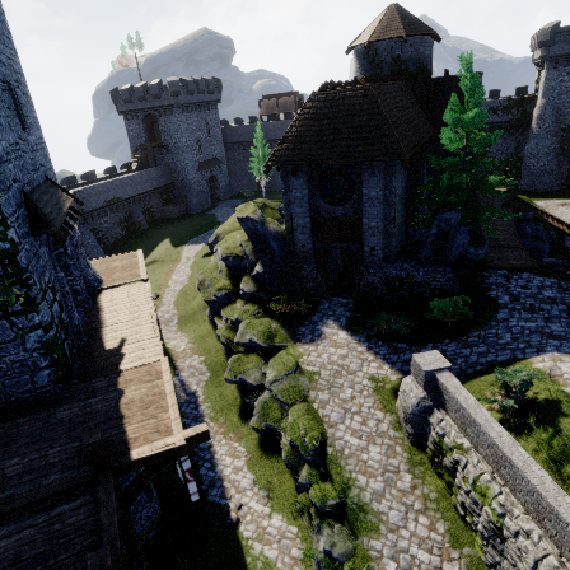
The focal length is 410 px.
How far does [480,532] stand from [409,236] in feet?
46.0

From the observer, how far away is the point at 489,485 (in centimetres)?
1146

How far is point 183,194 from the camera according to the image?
5684 cm

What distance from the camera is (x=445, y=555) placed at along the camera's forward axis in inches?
481

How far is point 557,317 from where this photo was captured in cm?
1653

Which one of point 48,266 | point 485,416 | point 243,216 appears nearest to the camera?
point 485,416

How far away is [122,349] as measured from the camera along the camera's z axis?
14306mm

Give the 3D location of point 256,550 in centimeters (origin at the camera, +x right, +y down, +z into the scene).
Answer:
(-97, 862, 1333)

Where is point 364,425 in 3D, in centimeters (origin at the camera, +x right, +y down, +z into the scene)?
(298, 535, 1578)

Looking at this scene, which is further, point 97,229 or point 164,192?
point 164,192

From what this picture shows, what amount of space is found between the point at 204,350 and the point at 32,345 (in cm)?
1259

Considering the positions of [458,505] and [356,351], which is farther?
[356,351]

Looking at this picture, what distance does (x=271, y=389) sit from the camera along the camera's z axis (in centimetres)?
1749

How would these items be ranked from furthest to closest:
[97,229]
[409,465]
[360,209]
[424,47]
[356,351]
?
1. [97,229]
2. [424,47]
3. [360,209]
4. [356,351]
5. [409,465]

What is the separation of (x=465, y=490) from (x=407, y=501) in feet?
6.85

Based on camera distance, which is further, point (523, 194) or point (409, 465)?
point (523, 194)

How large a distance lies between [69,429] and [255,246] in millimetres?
15069

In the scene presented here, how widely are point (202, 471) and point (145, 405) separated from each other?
6.63 meters

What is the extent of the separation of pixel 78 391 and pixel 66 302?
368cm

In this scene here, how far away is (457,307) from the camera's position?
18.2 meters

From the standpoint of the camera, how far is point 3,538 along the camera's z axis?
802cm

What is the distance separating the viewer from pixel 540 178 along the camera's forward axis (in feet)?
159

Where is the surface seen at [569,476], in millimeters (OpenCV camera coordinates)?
(7182, 4853, 10781)
